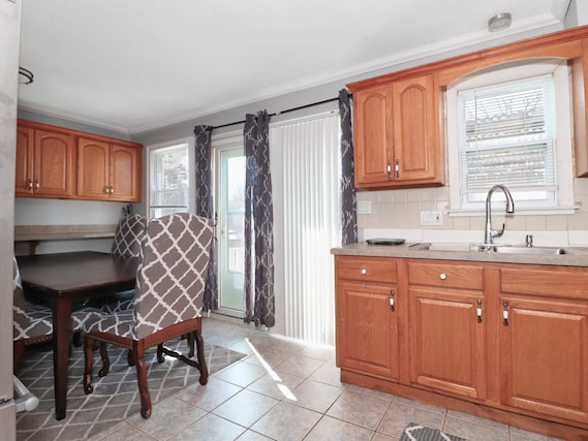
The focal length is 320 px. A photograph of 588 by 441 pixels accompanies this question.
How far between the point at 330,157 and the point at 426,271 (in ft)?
4.66

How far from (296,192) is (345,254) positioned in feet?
3.76

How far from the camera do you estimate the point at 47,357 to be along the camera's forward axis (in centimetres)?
273

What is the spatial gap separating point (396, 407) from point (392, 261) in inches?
34.0

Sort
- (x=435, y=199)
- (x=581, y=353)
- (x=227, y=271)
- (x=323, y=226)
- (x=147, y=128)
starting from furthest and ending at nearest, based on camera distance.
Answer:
(x=147, y=128)
(x=227, y=271)
(x=323, y=226)
(x=435, y=199)
(x=581, y=353)

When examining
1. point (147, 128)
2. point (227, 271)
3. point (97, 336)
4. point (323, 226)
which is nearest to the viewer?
point (97, 336)

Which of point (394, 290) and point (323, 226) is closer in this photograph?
point (394, 290)

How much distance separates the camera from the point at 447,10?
6.67 feet

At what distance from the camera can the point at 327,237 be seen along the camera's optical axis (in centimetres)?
292

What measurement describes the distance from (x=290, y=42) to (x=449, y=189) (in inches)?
64.9

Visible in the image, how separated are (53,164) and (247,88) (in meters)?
2.43

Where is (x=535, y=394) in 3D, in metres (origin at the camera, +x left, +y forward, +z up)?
(-1.24, 1.58, -0.89)

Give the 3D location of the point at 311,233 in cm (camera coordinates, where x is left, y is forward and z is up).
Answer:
(-17, 301, -13)

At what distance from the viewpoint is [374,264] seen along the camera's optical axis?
204 centimetres

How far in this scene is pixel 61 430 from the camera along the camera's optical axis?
177cm

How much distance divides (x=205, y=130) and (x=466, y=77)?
2.70 meters

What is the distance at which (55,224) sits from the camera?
158 inches

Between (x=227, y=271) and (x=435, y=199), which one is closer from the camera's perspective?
(x=435, y=199)

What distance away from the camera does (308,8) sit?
204 centimetres

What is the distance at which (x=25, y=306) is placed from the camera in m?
2.27

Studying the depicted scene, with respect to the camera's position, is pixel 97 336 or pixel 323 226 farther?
pixel 323 226

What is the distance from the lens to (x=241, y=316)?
11.7 ft

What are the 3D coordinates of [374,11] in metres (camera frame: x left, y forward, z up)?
(-0.53, 2.06, 1.37)
